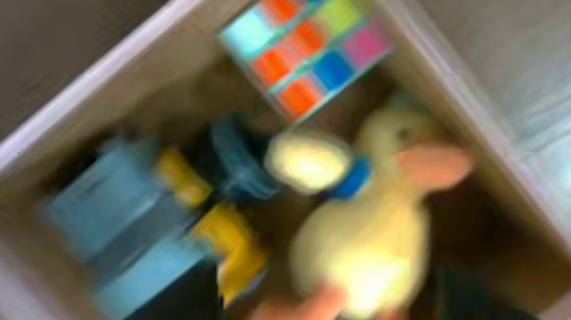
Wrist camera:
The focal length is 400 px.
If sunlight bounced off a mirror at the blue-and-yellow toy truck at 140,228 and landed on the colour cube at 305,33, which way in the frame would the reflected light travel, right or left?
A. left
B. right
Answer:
B
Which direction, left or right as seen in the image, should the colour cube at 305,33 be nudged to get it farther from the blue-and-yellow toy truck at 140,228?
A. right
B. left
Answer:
A
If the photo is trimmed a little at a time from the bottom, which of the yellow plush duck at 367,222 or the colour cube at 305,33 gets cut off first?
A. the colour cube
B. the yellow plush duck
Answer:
B
